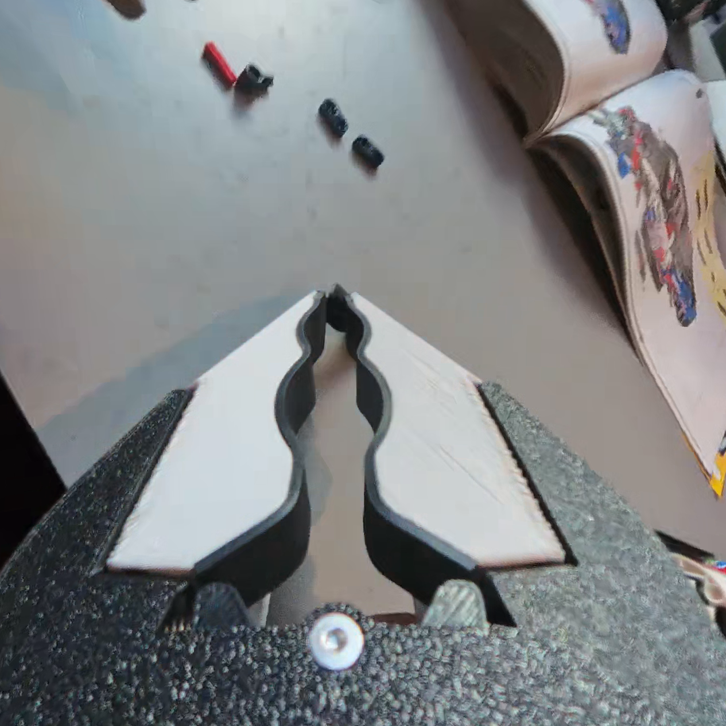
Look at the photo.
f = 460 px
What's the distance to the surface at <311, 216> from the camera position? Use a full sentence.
Along the camera's viewing axis, the surface at <311, 216> is 17.9 cm out.
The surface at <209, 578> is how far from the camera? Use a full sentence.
Relative to the camera, the surface at <209, 578> sits at a depth of 6.3 cm.
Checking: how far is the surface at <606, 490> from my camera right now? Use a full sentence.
The estimated depth of the surface at <606, 490> from the camera is 7.8 cm.
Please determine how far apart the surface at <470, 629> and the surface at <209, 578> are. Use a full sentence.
Measured in 3D, the distance from the surface at <470, 629> to the surface at <209, 578> is 3.4 cm.
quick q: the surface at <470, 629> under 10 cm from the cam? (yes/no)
yes
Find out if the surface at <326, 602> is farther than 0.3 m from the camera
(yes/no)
no
